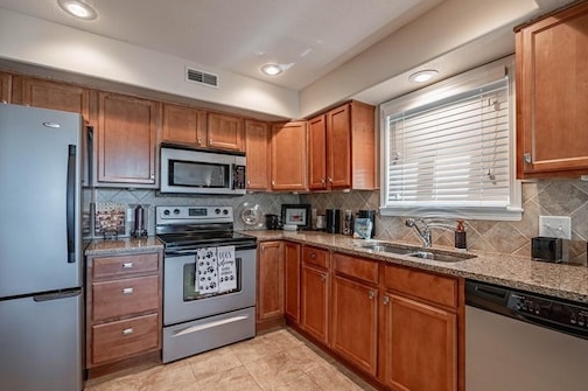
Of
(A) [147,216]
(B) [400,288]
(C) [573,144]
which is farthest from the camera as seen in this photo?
(A) [147,216]

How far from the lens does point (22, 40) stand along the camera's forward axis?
1.88 metres

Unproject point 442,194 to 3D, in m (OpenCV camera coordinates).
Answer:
(1.18, -0.01, 2.26)

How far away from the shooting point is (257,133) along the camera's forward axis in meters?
3.22

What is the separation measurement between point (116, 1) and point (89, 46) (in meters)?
0.53

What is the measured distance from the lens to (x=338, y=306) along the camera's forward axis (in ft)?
7.17

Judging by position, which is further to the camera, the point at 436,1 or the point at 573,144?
the point at 436,1

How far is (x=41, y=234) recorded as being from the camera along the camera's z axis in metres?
1.61

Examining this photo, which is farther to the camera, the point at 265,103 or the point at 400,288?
the point at 265,103

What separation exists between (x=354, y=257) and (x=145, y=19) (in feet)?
7.36

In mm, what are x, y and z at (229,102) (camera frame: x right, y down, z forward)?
(-637, -910, 2747)

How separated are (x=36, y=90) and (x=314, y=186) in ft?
8.05

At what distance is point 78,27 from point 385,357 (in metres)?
3.16

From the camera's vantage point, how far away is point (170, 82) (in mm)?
2445

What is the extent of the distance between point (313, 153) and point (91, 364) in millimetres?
2584

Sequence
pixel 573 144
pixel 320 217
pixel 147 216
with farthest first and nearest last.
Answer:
pixel 320 217 > pixel 147 216 > pixel 573 144

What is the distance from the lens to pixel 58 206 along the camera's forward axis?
166 centimetres

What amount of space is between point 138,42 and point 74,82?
60cm

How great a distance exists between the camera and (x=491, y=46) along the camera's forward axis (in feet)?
5.64

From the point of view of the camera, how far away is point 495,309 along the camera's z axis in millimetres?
1278

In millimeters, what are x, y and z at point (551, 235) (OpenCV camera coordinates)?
(1487, 231, 1659)

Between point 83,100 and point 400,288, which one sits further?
point 83,100

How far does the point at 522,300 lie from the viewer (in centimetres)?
119
